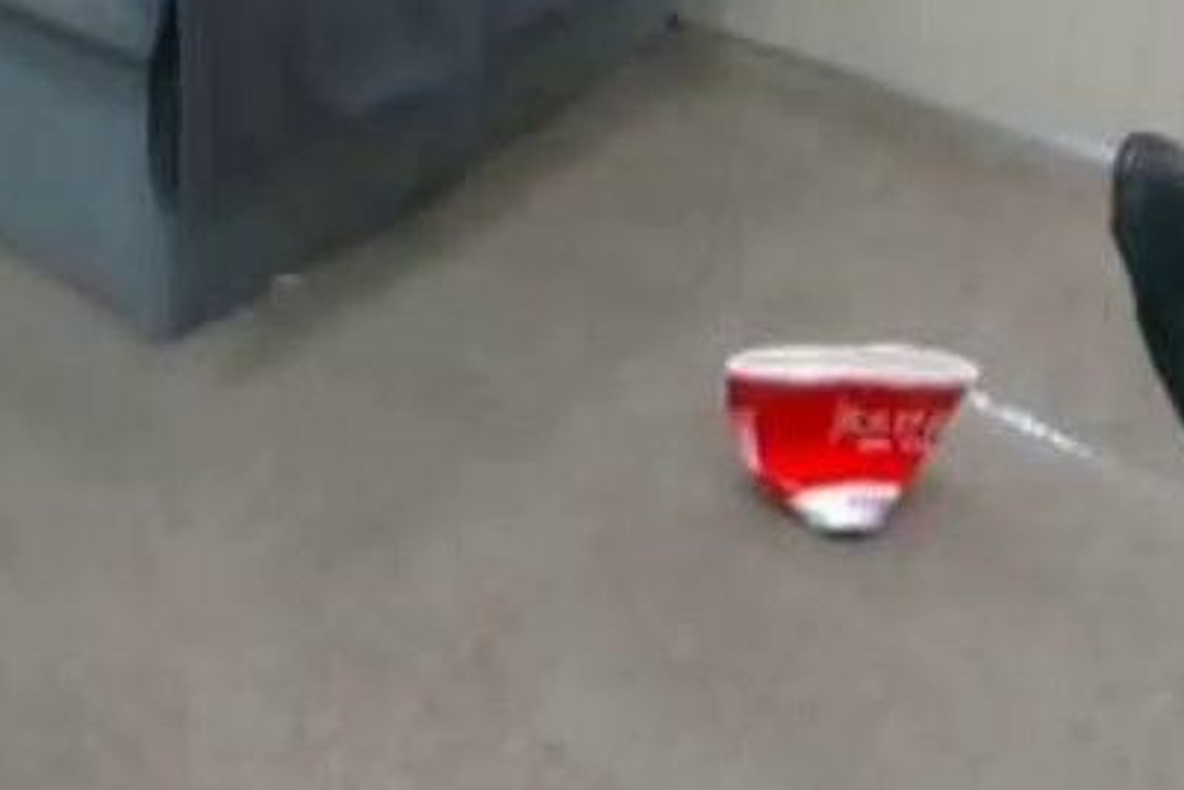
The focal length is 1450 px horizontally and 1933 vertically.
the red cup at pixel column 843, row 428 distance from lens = 91.0 cm
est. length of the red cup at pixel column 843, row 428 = 12.9 cm
